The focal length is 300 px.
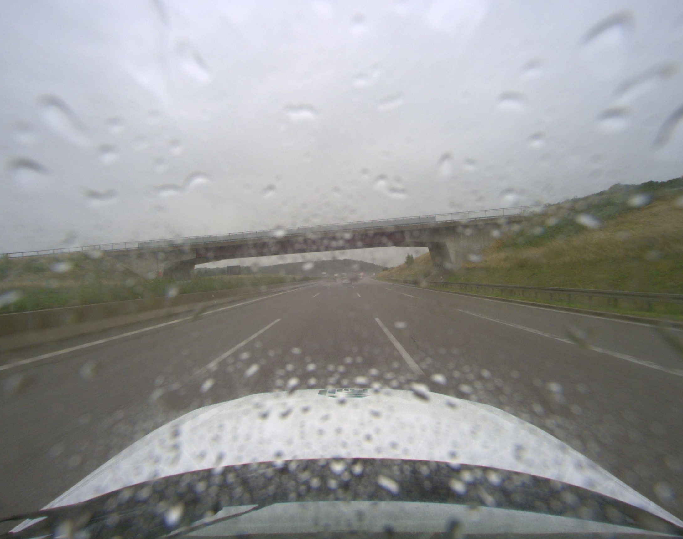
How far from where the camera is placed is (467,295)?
72.1 feet

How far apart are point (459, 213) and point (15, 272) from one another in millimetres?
63568

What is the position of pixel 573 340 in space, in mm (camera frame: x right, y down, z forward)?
(5250, 1583, 6908)

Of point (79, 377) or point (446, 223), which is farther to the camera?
point (446, 223)

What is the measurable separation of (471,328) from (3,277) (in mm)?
63559

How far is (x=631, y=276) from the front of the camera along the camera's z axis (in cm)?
1552

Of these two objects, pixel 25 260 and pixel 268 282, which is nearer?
pixel 268 282

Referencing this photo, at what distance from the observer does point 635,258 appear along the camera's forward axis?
653 inches

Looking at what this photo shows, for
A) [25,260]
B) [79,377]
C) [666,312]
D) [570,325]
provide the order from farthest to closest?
[25,260]
[666,312]
[570,325]
[79,377]

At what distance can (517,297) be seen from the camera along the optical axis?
61.1 feet

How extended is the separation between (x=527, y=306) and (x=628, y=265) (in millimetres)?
6894

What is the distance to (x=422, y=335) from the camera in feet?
24.8

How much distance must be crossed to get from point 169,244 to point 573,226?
54447 millimetres

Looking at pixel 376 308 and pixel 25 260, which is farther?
pixel 25 260

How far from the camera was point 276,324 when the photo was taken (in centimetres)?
964

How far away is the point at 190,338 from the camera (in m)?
7.43

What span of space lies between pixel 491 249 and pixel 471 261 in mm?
2653

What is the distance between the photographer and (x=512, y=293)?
20.3m

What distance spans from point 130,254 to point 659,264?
201 ft

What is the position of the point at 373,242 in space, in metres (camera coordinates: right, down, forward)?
(4.88, -4.00, 46.38)

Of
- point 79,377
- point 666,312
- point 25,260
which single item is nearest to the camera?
point 79,377

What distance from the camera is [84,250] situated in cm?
4770

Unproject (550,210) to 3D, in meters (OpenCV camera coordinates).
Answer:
(25.62, -7.19, 37.78)
